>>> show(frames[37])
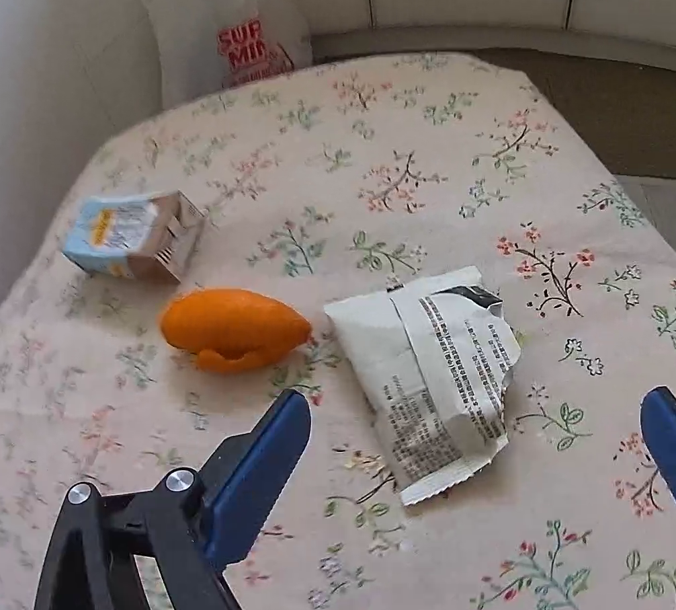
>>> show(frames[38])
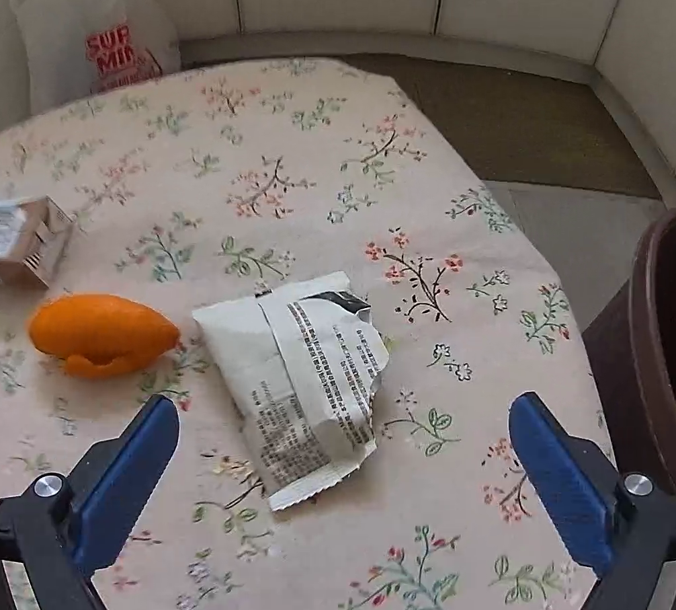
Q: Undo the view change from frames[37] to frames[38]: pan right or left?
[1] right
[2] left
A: 2
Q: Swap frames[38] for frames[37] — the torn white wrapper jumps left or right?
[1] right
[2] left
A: 1
